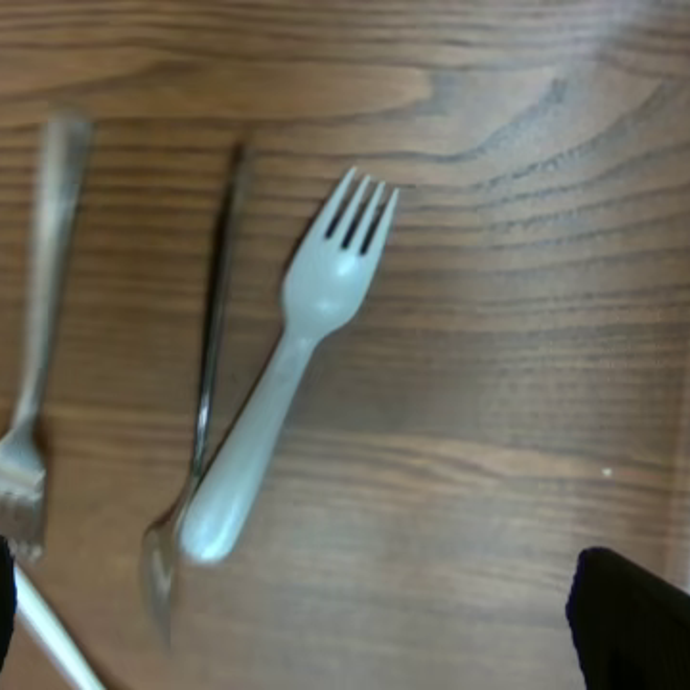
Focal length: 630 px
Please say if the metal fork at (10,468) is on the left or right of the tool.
left

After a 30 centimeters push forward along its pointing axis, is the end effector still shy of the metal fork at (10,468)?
No.

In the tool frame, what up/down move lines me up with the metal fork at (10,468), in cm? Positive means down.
7.8

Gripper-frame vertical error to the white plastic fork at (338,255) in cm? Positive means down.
-0.9

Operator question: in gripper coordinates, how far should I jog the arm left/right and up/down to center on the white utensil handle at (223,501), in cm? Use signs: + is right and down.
[-2.7, 8.7]

